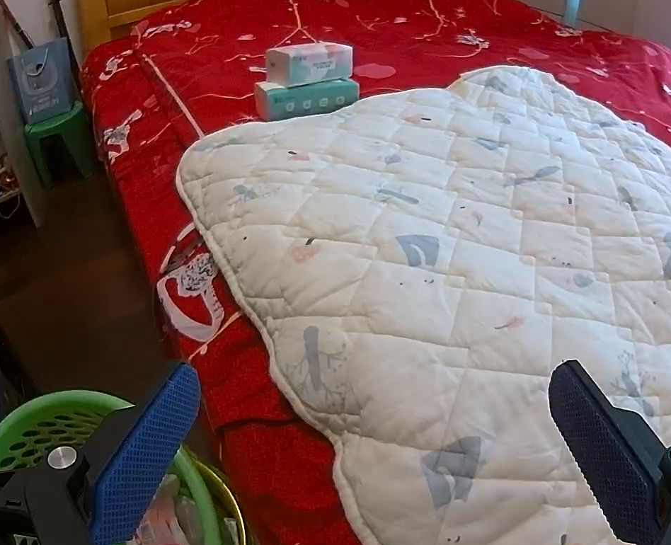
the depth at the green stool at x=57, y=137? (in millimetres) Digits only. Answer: 1420
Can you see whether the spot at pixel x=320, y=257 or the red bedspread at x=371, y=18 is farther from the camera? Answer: red bedspread at x=371, y=18
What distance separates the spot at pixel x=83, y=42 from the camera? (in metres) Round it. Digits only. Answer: 1.34
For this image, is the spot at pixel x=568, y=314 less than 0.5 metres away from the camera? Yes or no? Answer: yes
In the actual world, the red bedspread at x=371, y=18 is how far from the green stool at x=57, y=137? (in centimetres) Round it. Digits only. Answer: 129
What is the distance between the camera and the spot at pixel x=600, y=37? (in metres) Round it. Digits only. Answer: 1.17
